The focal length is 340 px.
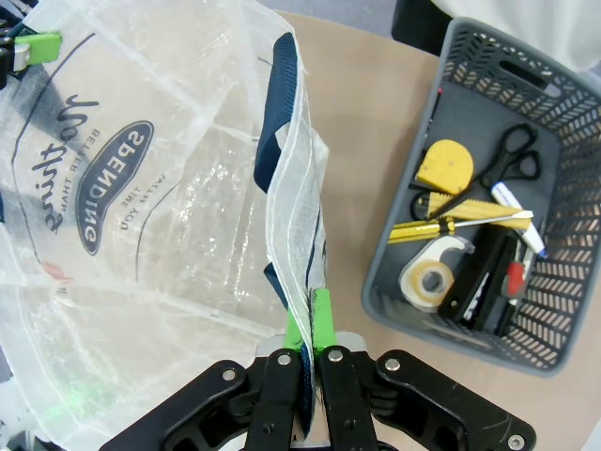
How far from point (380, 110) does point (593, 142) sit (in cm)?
27.5

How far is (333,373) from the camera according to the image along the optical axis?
90 mm

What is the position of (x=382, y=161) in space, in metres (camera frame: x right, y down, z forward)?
(0.094, -0.087, 0.402)

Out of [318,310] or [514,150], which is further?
[514,150]

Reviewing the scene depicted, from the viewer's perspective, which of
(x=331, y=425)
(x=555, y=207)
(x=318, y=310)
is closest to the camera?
(x=331, y=425)

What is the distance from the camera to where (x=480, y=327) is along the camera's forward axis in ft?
1.148

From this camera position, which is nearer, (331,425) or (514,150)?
(331,425)

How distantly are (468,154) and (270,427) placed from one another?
366 mm

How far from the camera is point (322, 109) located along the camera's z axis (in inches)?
16.39

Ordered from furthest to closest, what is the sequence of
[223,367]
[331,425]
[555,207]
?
1. [555,207]
2. [223,367]
3. [331,425]

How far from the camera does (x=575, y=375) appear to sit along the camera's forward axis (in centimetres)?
33.3

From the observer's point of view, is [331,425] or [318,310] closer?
[331,425]

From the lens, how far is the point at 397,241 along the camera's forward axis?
0.373 metres

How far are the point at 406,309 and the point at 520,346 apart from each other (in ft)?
0.486

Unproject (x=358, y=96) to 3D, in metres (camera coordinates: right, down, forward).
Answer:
(0.069, -0.176, 0.414)

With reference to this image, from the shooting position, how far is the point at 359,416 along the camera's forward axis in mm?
73

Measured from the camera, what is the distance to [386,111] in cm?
40.7

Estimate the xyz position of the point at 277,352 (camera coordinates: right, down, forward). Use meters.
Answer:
(-0.009, 0.038, 0.103)

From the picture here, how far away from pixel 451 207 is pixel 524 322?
0.173m

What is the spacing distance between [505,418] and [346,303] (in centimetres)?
32.2

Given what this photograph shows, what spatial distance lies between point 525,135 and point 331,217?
0.277m

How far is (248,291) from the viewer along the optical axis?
0.390m

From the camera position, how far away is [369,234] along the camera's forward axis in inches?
15.49
